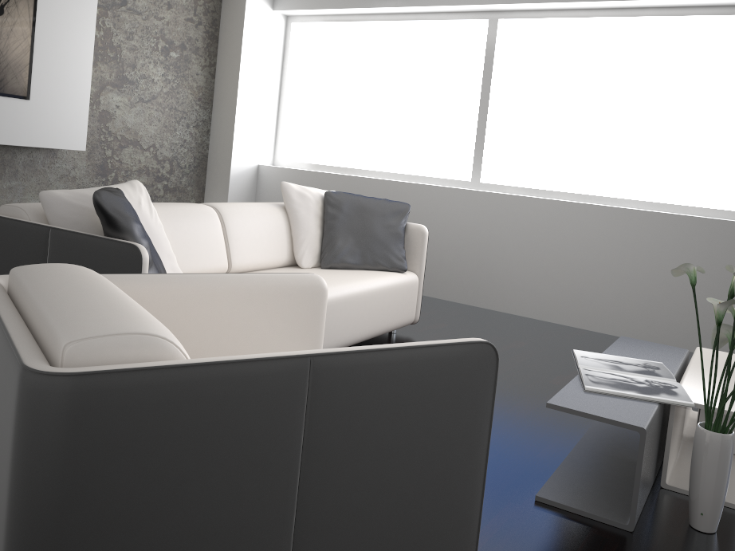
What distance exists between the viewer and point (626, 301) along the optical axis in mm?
4746

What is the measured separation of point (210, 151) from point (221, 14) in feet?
3.94

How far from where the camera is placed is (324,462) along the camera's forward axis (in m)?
1.31

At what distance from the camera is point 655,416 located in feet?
7.41

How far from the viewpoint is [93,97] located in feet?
16.8

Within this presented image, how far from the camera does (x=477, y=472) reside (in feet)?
5.04

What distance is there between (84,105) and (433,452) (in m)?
4.18

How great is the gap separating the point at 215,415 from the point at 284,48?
18.7 ft

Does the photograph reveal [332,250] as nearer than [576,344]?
Yes

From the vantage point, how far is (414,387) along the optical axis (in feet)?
4.56

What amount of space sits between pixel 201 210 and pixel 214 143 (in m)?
2.88

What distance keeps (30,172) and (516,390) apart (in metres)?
3.58

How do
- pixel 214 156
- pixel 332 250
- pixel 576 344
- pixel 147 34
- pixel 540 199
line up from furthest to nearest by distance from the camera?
pixel 214 156
pixel 147 34
pixel 540 199
pixel 576 344
pixel 332 250

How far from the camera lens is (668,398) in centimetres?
237

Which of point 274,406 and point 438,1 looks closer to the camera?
point 274,406

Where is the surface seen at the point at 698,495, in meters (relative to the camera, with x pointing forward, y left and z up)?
(2.17, -1.00, -0.66)

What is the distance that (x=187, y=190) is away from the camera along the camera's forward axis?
6065 millimetres

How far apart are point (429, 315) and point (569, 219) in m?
1.20

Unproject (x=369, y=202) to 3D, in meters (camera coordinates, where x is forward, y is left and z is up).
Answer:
(4.19, -0.01, 0.44)

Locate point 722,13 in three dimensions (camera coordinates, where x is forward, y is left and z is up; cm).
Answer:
(443, -234, 171)

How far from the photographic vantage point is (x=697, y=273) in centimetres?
449

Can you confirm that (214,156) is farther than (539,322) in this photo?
Yes

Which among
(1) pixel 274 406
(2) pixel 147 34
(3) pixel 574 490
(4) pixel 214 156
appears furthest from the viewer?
(4) pixel 214 156
